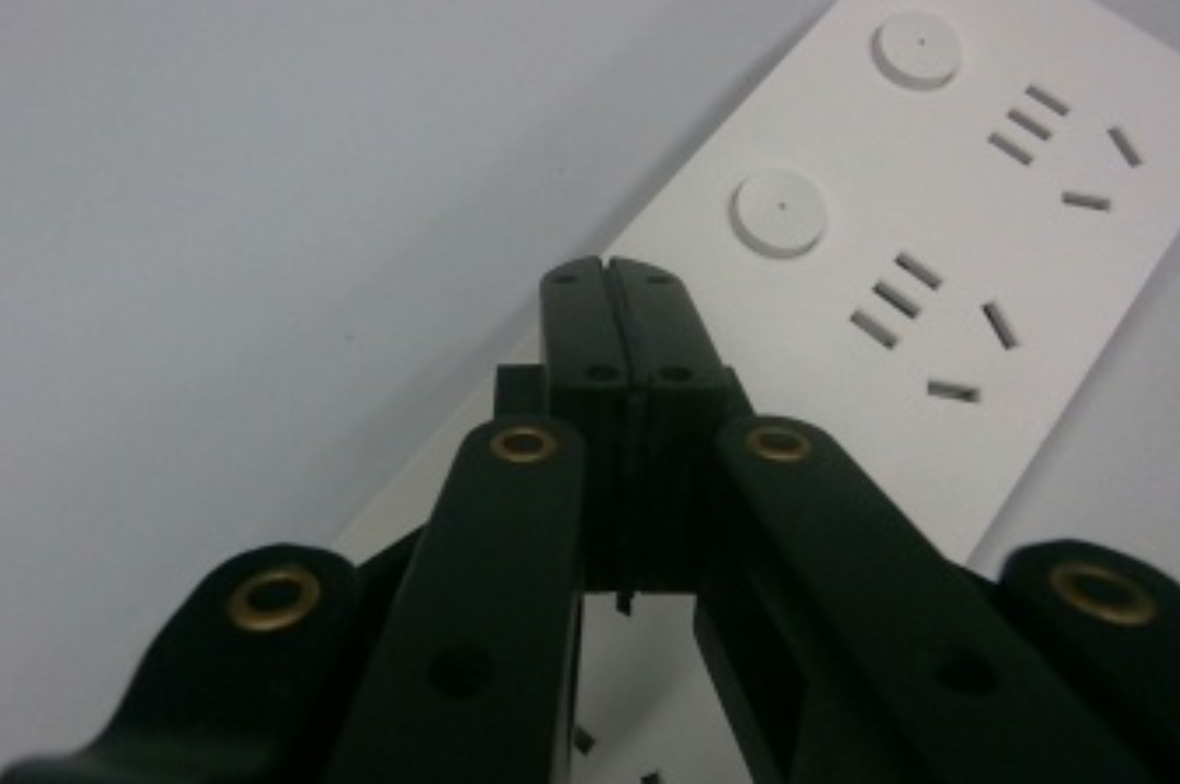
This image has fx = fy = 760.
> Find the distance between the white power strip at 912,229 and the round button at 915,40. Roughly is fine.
Around 4 cm.
